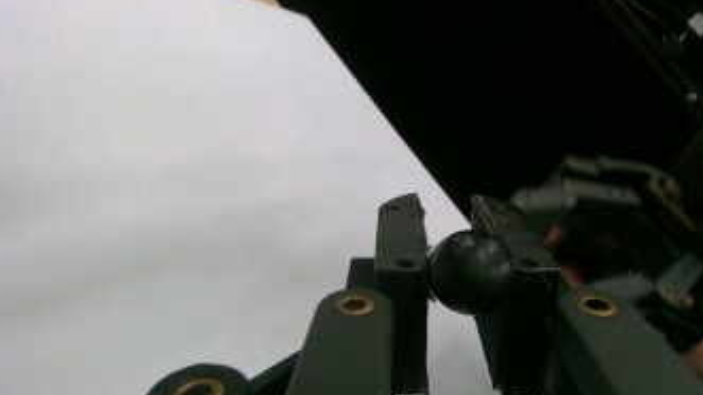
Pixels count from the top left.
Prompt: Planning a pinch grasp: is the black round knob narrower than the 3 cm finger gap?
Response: yes

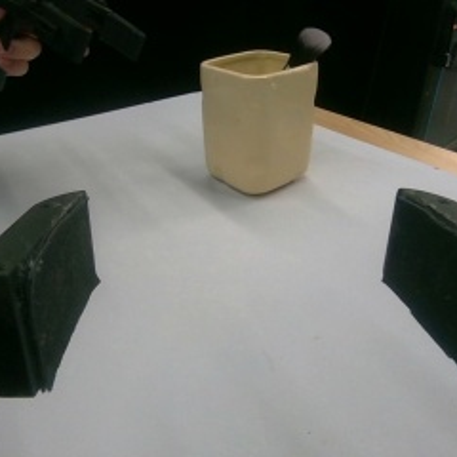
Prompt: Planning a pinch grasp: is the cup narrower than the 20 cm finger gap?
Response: yes

